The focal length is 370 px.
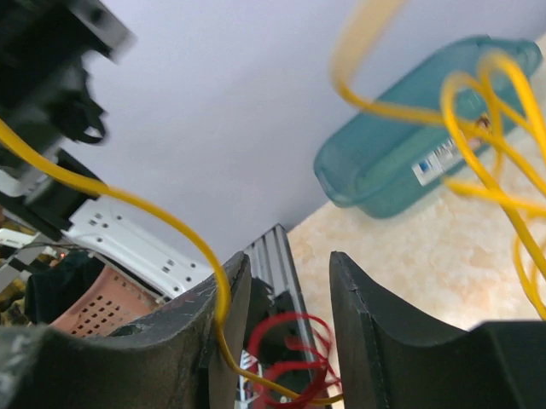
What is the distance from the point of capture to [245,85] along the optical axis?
67.2 cm

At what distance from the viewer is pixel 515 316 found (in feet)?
1.147

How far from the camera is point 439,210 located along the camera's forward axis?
1.692 ft

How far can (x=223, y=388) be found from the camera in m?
0.091

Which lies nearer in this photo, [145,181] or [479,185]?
[479,185]

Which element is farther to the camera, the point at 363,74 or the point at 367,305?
the point at 363,74

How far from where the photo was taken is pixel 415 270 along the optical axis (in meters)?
0.474

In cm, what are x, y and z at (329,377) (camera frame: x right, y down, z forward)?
(7.2, 22.0, 46.2)

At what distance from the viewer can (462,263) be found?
432mm

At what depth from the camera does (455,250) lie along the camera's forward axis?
451 millimetres

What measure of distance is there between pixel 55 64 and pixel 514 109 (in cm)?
56.7

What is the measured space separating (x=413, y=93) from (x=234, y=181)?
1.275 feet

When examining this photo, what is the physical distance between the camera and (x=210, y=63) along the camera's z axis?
65.0cm

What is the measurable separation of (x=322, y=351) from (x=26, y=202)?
0.407m

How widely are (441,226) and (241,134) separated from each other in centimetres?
40.1

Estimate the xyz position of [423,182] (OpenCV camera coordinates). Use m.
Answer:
(0.224, -0.032, 0.532)

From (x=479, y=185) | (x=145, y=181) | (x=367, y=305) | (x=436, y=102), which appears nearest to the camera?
(x=367, y=305)

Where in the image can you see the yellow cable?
[153, 213]
